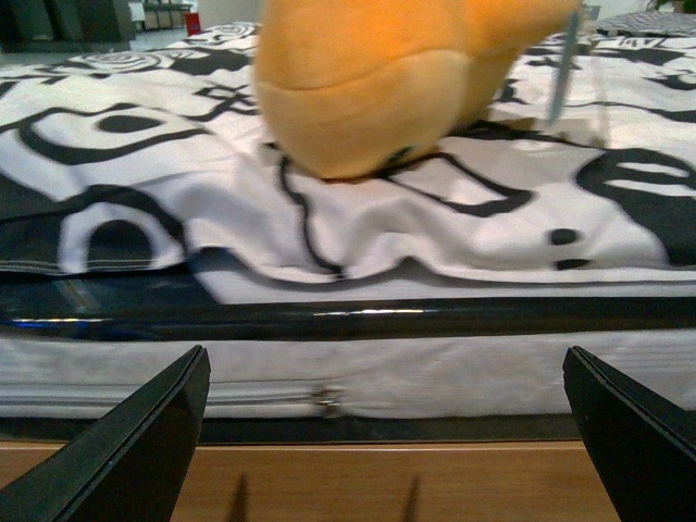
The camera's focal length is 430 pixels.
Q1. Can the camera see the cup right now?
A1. no

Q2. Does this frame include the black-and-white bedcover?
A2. yes

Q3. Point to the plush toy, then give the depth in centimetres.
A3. (x=370, y=88), 18.6 cm

